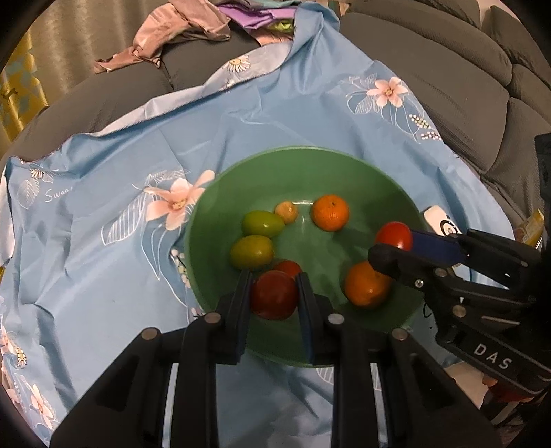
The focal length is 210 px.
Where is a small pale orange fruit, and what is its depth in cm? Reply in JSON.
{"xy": [286, 211], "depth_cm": 23.8}
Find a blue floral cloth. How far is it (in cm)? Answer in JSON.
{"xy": [120, 165], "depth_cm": 33.1}
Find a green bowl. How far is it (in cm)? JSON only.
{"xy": [344, 155], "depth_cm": 21.3}
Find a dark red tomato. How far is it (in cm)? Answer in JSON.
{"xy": [273, 295], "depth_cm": 10.1}
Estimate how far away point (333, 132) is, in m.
0.38
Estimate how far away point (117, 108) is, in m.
0.33
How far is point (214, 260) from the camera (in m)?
0.19
